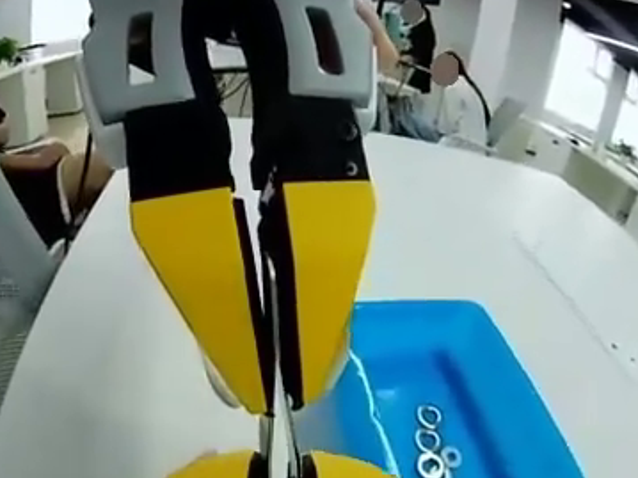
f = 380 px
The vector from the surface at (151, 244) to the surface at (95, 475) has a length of 17.6 cm.
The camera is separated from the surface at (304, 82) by 8.5 cm.
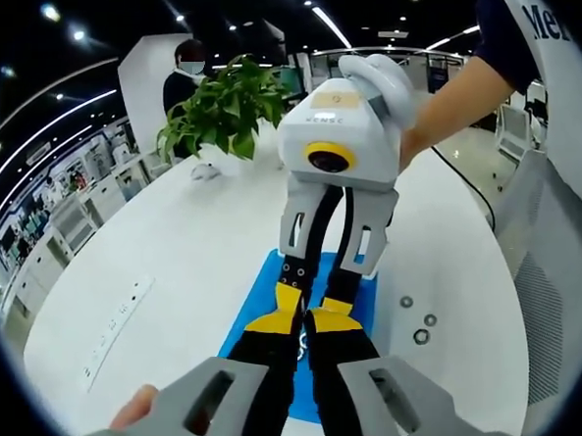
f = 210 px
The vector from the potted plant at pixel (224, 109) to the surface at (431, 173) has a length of 51.0 cm.
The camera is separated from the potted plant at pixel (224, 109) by 40.2 cm.
